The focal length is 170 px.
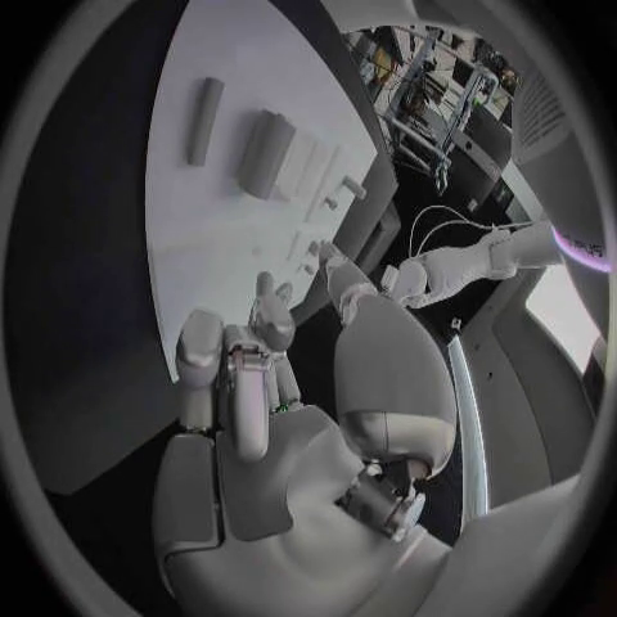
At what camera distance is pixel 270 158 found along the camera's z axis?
11.7 cm

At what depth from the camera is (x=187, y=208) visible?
4.57 inches

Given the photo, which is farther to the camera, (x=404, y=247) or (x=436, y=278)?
(x=404, y=247)

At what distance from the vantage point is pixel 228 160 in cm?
11.8

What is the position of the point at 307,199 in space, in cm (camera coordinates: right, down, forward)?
(0.6, -12.9, 23.7)

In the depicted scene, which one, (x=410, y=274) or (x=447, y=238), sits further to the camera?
(x=447, y=238)

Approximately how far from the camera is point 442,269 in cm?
33.1

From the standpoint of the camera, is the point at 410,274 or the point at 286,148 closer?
the point at 286,148

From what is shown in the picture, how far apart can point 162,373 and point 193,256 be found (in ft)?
0.529

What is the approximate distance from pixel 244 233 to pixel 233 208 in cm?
3.5

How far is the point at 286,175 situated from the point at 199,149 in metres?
0.110

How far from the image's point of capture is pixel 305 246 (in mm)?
320

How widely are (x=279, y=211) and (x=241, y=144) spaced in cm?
9.6

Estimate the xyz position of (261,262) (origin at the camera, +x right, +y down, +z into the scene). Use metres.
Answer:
(-0.063, -0.054, 0.250)

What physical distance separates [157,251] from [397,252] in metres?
3.453

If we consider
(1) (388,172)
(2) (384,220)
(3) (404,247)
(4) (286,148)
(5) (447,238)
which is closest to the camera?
(4) (286,148)

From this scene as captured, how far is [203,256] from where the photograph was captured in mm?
159

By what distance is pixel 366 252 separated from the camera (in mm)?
1037

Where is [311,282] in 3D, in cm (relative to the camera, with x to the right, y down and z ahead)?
(2.2, -5.7, 47.6)

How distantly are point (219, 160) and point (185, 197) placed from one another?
3.7cm

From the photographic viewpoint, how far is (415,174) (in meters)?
2.250

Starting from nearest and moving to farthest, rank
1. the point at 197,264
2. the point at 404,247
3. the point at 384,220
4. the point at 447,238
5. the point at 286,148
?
the point at 286,148, the point at 197,264, the point at 384,220, the point at 447,238, the point at 404,247

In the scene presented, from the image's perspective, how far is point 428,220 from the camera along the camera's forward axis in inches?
91.26
